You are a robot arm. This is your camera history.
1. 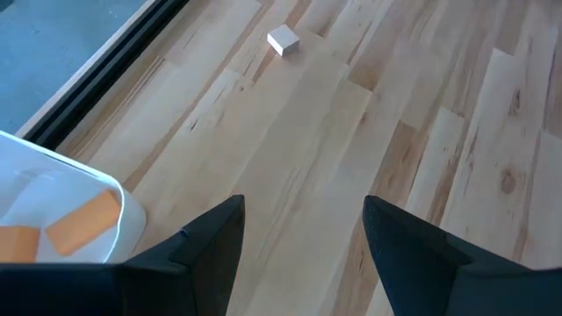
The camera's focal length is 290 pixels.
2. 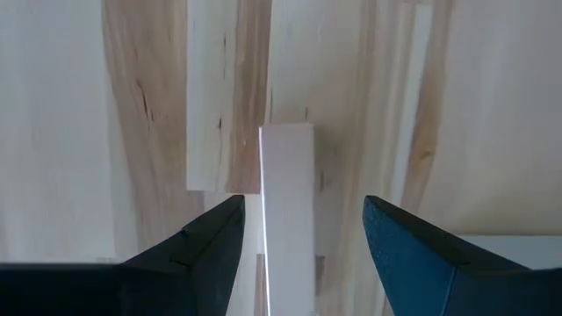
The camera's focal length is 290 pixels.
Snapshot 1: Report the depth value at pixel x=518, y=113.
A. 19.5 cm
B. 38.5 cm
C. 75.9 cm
B
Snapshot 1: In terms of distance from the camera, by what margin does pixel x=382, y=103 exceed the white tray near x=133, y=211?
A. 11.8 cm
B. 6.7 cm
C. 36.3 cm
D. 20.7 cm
A
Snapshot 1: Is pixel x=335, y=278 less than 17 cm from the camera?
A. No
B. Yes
A
